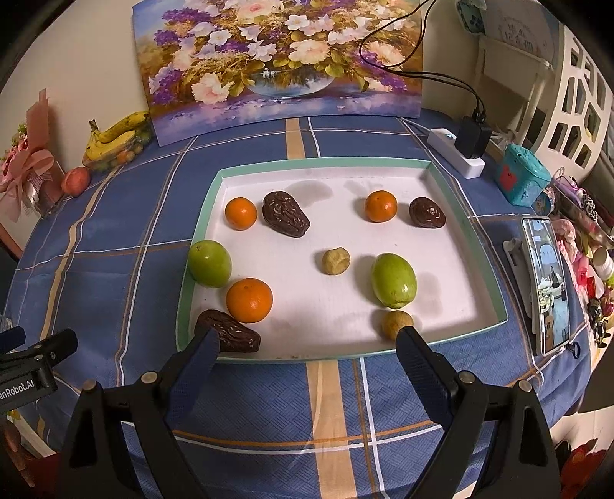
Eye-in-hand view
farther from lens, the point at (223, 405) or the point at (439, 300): the point at (439, 300)
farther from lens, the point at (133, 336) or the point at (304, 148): the point at (304, 148)
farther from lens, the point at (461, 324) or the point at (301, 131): the point at (301, 131)
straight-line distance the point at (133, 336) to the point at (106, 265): 0.133 metres
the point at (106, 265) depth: 0.243 metres
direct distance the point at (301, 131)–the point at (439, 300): 0.341 metres
